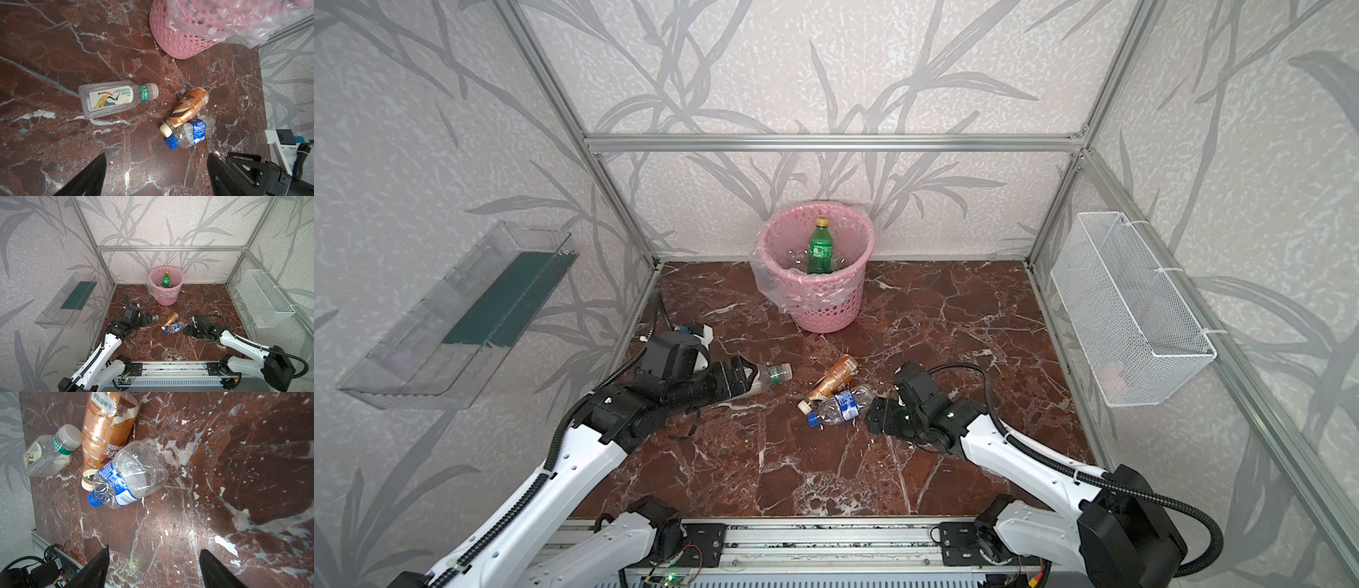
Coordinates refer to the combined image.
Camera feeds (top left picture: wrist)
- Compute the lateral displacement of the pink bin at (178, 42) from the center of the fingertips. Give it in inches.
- 2.4 in to the right
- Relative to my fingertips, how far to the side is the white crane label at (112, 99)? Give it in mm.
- 79 mm to the left
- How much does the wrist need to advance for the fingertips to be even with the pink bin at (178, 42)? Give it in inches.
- 10.0 in
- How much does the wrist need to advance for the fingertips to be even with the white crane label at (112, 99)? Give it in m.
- 0.118 m
